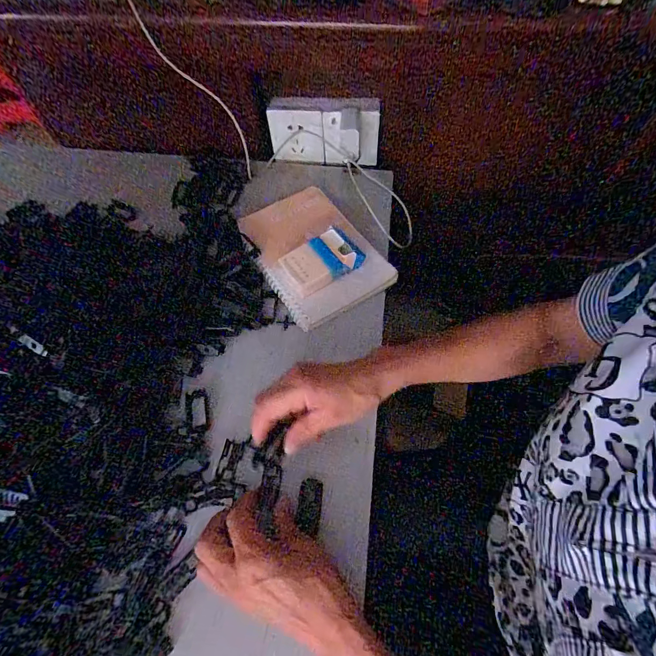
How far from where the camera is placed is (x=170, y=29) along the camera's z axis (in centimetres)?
52.0

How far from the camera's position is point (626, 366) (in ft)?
0.739

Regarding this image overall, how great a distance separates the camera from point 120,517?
325 millimetres

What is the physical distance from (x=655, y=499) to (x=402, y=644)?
20.4 centimetres

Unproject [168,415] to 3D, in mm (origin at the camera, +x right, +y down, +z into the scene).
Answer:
(-170, 94, 381)

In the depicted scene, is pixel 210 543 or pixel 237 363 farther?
pixel 237 363

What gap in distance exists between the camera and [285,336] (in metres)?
0.438

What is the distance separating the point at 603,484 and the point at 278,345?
1.057 ft

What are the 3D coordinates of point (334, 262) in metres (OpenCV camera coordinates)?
(0.008, -0.084, 0.452)

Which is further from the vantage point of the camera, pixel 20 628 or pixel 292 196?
pixel 292 196

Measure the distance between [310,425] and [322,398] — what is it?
0.032 metres

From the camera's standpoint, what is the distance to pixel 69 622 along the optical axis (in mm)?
287

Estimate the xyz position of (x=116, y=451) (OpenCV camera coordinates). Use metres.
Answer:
(-0.206, 0.120, 0.347)

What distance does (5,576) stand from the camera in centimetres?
28.3

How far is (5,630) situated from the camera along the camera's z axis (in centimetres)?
27.2

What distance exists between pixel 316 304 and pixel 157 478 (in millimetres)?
251

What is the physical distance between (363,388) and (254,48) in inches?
18.89

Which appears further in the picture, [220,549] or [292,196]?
[292,196]

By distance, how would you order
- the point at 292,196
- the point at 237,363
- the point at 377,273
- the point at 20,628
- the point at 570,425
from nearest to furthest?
1. the point at 570,425
2. the point at 20,628
3. the point at 237,363
4. the point at 377,273
5. the point at 292,196

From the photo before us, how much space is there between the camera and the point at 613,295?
0.287m

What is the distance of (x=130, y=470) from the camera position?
1.132 feet

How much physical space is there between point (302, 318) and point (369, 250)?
0.131m

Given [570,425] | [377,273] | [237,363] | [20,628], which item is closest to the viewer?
[570,425]
